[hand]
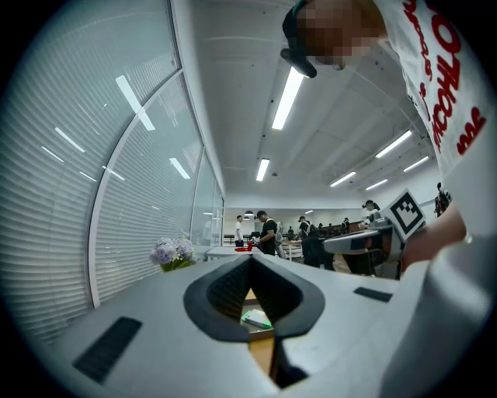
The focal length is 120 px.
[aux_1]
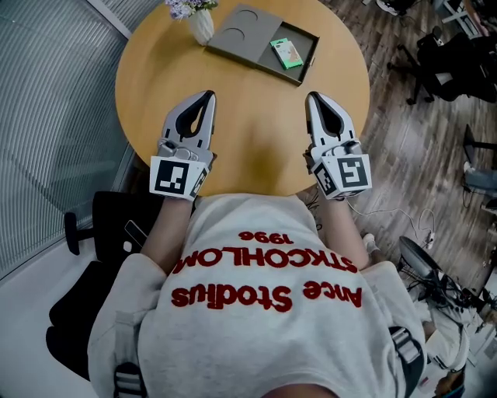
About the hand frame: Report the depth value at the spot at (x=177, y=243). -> 0.27 metres
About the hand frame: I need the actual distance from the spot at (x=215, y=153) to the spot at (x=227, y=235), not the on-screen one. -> 3.27 metres
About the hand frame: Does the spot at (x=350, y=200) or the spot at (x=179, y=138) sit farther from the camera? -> the spot at (x=350, y=200)
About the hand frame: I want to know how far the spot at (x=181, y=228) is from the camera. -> 1.04 metres
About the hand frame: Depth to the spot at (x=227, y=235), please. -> 4.56 metres
